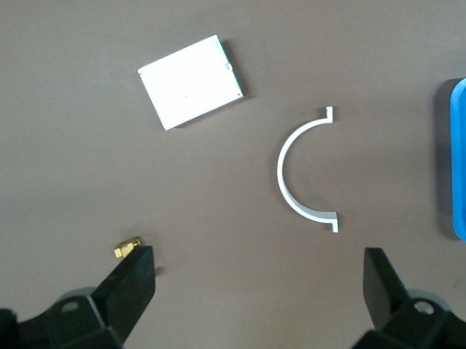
In a straight line, how far is the white curved bracket seen at [318, 215] from the fingertips? A rough figure will do. 0.42m
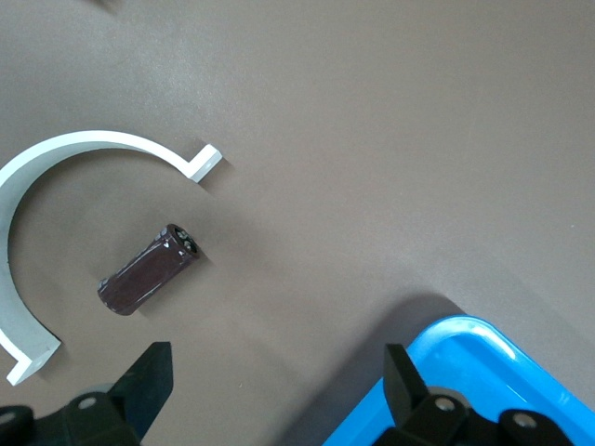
In a straight line, how far is the brown capacitor seen at [172, 251] from the fingertips? A rough figure will do. 0.10m
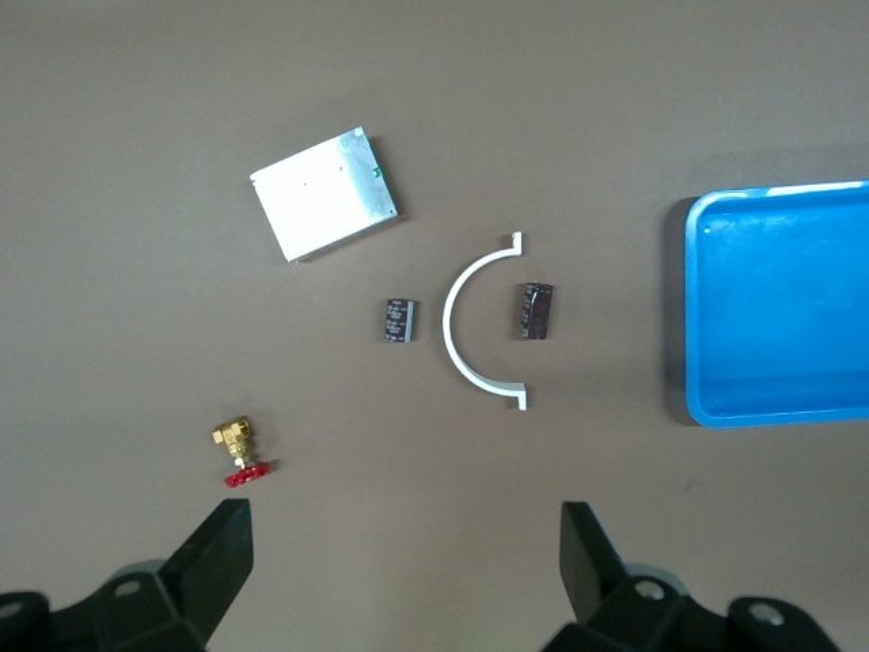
In a straight line, how far is the white bracket seen at [498, 387] from the fingertips? A rough figure will do. 0.44m
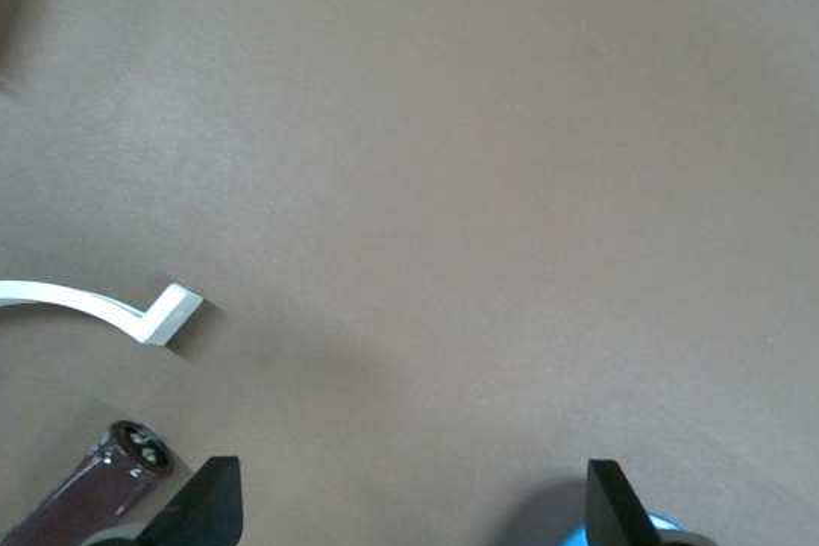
In a straight line, how far is the white curved bracket seen at [153, 326] from the fingertips? A rough figure will do. 0.12m
